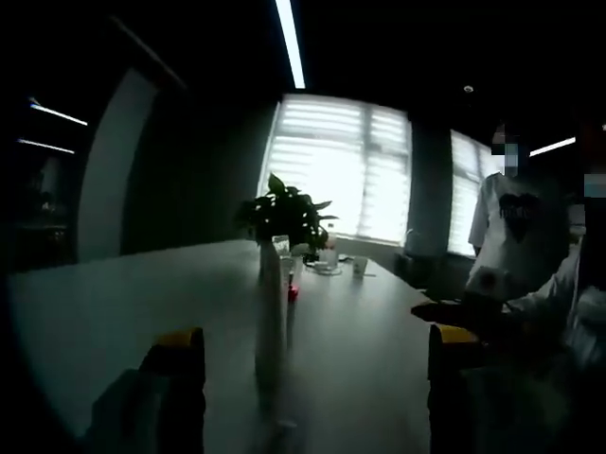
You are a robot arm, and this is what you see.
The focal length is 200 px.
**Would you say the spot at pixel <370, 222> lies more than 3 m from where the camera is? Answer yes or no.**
No.

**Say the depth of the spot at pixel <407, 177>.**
Approximately 2.23 m.

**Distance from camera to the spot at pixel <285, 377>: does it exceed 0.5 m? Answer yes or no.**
No.

